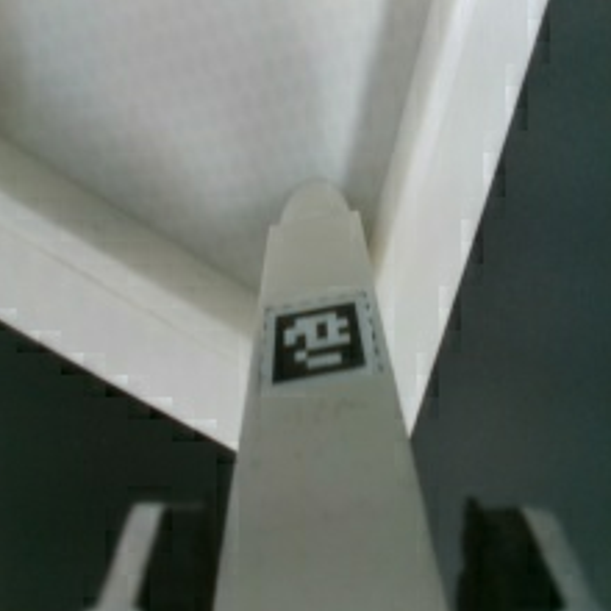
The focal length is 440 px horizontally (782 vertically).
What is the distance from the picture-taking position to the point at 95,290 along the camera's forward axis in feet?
0.519

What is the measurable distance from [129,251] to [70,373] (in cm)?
5.5

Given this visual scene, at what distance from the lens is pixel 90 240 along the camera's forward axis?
0.164 metres

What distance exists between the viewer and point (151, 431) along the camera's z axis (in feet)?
0.662

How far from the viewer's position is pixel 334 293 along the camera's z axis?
4.53 inches

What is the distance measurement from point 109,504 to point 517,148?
0.660 ft

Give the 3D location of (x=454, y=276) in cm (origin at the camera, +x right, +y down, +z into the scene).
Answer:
(5.3, -0.6, 15.6)

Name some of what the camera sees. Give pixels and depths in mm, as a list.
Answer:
- leg (329, 415): 84 mm

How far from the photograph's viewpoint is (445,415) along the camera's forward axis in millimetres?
199

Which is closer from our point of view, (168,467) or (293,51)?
(293,51)

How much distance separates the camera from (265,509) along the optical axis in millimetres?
71

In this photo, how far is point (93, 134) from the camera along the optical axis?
0.170 metres

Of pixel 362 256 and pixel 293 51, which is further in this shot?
pixel 293 51

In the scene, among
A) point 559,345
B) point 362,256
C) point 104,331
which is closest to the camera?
point 362,256

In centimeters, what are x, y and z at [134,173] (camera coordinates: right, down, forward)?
(-6.7, -2.9, 17.3)

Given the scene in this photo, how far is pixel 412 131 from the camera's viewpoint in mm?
153

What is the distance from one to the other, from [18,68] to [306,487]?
0.156 metres

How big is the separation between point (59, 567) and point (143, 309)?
0.113 meters
